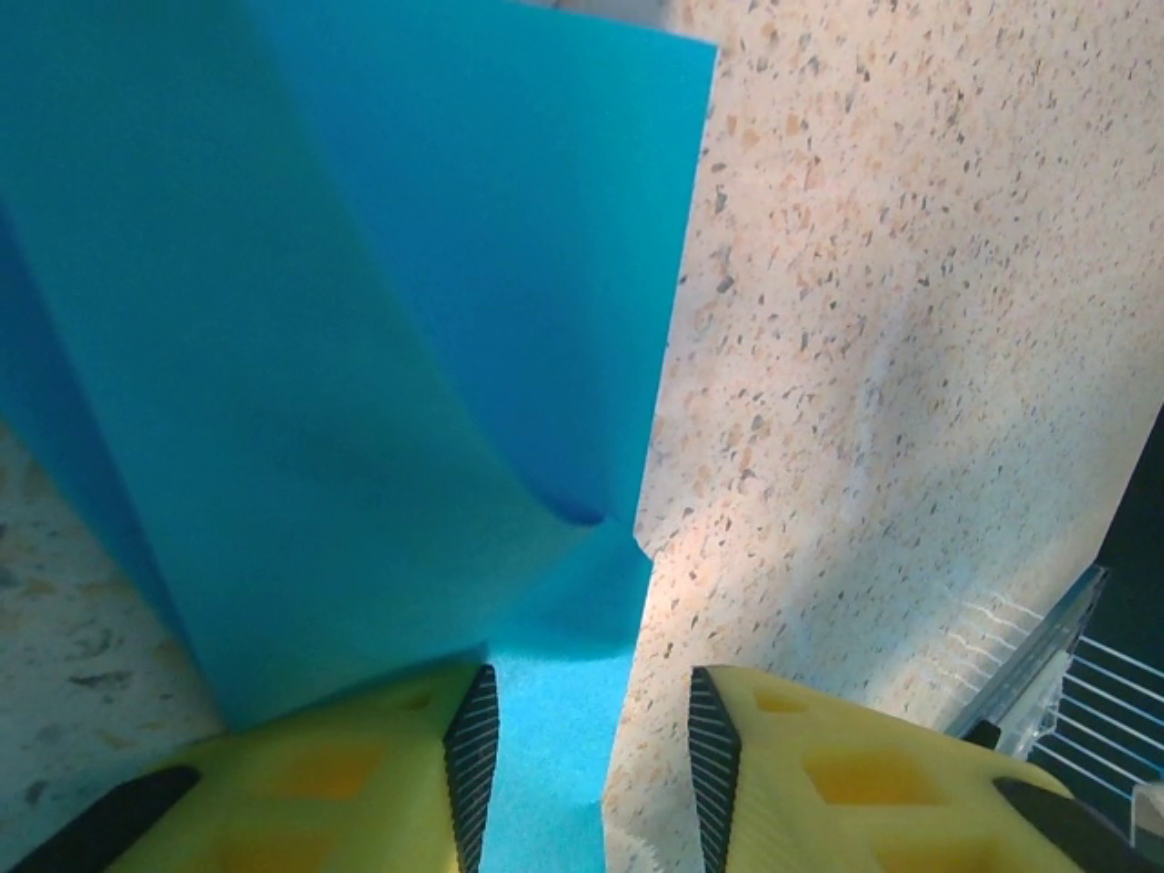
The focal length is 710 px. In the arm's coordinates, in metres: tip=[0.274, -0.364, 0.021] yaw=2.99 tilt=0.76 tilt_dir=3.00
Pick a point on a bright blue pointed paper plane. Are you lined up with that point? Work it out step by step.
Bright blue pointed paper plane: at (341, 255)
Where the gripper would land if it went straight down: (551, 662)
Gap right in the picture ≈ -0.021 m
Gap up in the picture ≈ 0.058 m
Picture right, in the arm's axes = (cos(yaw), sin(yaw)) = (cos(2.99), sin(2.99)) = (-0.989, 0.151)
Picture up, in the arm's axes = (-sin(yaw), cos(yaw)) = (-0.151, -0.989)
Move = gap right × picture right + gap up × picture up = -0.021 × (-0.989, 0.151) + 0.058 × (-0.151, -0.989) = (0.012, -0.061) m
New position = tip + move = (0.274, -0.364) + (0.012, -0.061) = (0.286, -0.425) m
Distance to move = √(0.012² + (-0.061)²) = 0.062 m
Lined up (within 0.02 m)? 0.062 ≥ 0.02, so no
